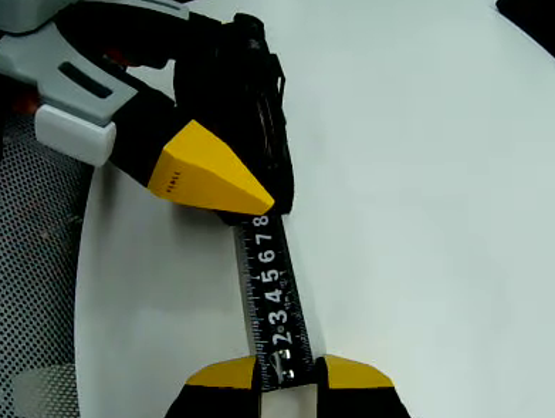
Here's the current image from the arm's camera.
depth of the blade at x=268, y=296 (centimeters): 11.8
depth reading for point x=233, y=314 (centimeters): 14.1
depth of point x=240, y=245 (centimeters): 14.6
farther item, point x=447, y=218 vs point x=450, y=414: point x=447, y=218
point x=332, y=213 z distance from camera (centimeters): 16.2
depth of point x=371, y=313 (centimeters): 13.4
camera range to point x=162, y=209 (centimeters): 17.7
